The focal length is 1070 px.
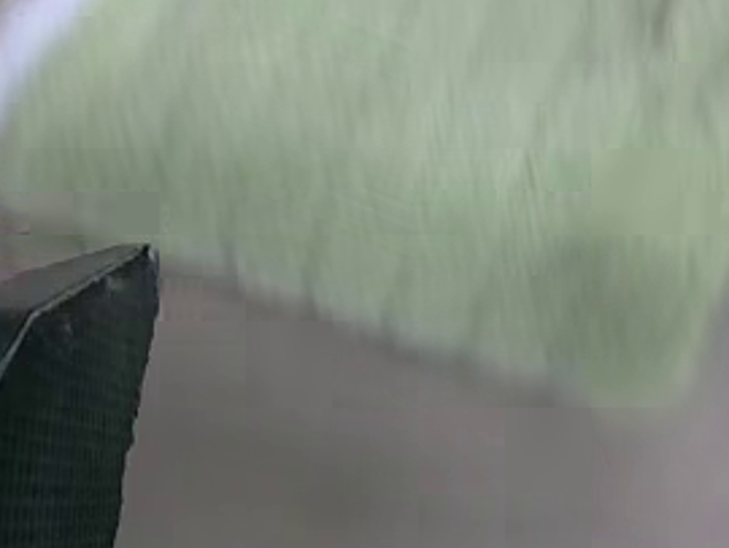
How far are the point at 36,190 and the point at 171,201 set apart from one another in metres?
0.02

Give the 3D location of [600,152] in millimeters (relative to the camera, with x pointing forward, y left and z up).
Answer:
(190, -43, 22)

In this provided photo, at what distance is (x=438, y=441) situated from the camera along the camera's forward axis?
6.47 inches

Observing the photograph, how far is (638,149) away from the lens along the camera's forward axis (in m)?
0.19

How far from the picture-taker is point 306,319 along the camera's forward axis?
173 millimetres

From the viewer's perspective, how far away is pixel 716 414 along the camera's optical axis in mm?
170

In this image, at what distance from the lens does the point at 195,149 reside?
0.618ft

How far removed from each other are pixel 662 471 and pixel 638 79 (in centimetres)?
7.6

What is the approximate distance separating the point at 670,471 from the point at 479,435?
30 millimetres

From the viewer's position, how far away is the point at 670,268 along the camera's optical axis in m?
0.18

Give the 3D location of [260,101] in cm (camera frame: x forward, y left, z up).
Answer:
(19.3, 1.9, 3.2)

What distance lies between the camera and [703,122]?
19.6 cm

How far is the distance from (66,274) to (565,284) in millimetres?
104

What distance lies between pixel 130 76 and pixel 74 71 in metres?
0.01

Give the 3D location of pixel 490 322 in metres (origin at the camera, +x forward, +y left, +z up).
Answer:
(0.174, -0.021, -0.008)

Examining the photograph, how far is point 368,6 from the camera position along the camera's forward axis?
0.670ft

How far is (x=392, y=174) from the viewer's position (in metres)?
0.19
